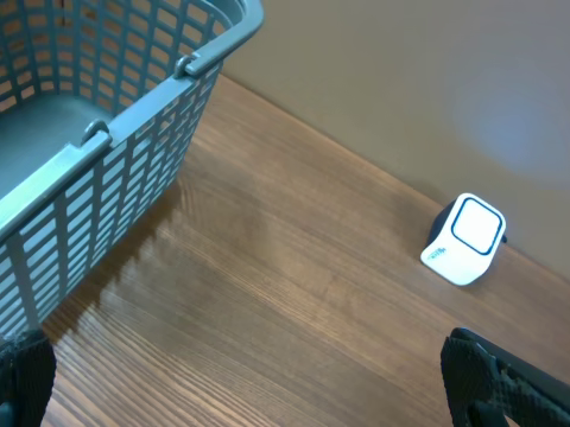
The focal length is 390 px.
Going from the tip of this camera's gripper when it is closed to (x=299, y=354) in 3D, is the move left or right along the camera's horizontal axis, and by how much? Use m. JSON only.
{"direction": "right", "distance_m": 0.027}

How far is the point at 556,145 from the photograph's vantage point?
0.622 meters

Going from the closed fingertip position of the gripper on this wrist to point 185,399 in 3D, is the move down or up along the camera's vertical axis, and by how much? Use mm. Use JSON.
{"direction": "down", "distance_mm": 164}

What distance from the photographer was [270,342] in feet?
1.557

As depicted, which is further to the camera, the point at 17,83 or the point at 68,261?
the point at 17,83

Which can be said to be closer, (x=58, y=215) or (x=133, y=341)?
(x=58, y=215)

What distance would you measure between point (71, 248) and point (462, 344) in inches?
11.63

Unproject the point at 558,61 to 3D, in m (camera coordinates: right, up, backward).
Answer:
(0.367, 0.206, -0.549)

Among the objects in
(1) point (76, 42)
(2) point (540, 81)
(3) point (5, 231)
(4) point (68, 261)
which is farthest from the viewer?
(2) point (540, 81)

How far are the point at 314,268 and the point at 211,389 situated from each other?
223 mm

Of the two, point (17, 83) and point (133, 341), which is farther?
point (17, 83)

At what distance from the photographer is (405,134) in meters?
0.703

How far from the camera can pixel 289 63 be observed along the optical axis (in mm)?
695

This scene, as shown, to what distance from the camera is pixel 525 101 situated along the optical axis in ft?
1.956

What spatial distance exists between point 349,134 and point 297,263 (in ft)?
1.017

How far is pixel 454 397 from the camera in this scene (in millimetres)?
94

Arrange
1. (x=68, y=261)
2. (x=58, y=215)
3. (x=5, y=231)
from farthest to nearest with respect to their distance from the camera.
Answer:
1. (x=68, y=261)
2. (x=58, y=215)
3. (x=5, y=231)

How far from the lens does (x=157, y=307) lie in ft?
1.458

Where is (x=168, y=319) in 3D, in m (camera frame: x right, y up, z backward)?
(-0.138, -0.125, -0.442)

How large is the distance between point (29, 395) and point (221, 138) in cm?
59.8

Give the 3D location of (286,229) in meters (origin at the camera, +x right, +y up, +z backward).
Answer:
(0.001, -0.024, -0.588)

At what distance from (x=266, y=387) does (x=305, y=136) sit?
459mm

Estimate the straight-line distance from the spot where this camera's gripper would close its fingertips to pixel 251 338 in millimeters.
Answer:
393

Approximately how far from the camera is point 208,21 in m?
0.398

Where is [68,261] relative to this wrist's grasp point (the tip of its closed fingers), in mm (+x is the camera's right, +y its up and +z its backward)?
(-172, -6, -212)

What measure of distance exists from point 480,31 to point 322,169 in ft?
0.999

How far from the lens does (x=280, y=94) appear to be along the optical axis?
74.3cm
